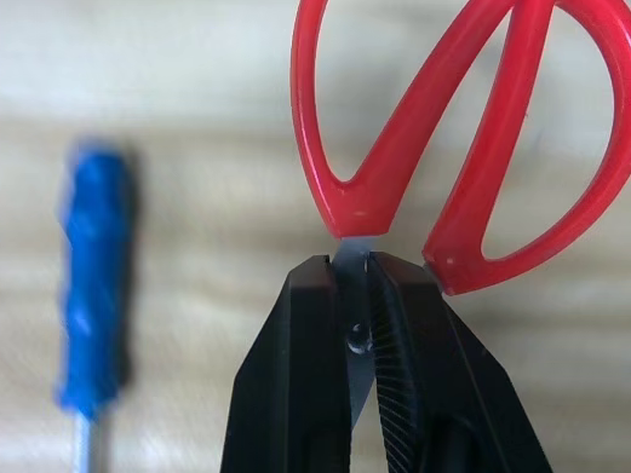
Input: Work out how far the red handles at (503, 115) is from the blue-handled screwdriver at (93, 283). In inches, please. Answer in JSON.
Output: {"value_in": 5.4}
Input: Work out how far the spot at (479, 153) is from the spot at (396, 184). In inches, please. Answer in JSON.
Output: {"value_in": 0.7}
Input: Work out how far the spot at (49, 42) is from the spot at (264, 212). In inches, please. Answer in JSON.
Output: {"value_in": 4.9}
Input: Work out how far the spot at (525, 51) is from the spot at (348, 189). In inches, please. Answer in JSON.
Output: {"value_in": 1.7}
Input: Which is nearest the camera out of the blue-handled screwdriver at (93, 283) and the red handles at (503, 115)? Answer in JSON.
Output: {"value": "red handles"}
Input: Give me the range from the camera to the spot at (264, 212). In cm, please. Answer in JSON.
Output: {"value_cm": 18.1}
